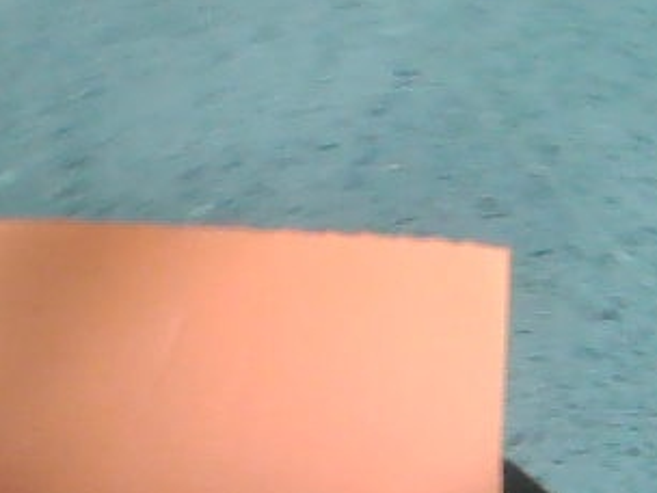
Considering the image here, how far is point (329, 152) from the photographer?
0.896 feet

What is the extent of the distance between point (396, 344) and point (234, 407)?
0.056 feet

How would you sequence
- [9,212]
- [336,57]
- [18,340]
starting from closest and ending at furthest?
[18,340] < [9,212] < [336,57]

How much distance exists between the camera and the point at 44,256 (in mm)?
100

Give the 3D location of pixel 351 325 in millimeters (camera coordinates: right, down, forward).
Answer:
(2, 8, 103)

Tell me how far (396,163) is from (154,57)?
0.222 ft

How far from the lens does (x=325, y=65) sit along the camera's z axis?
279 millimetres

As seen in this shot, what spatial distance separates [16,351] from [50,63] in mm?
179

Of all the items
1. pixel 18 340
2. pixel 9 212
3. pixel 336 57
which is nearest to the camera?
pixel 18 340

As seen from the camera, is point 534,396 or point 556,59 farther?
point 556,59

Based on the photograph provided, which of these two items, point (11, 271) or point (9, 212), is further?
point (9, 212)

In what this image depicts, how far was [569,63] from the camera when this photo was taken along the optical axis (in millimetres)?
292

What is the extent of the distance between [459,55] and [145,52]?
82mm

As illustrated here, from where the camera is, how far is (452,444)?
104 mm

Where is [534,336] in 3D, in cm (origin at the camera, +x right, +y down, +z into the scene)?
(5.1, 2.2, 27.1)

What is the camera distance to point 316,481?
0.331ft

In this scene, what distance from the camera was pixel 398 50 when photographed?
28.4cm

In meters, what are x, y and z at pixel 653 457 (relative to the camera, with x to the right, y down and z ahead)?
(0.079, 0.052, 0.269)

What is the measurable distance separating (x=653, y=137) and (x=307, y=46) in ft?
0.31

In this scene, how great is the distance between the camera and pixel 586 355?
0.893 ft

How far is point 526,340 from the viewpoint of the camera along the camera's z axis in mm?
270

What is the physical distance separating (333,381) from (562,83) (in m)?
0.20
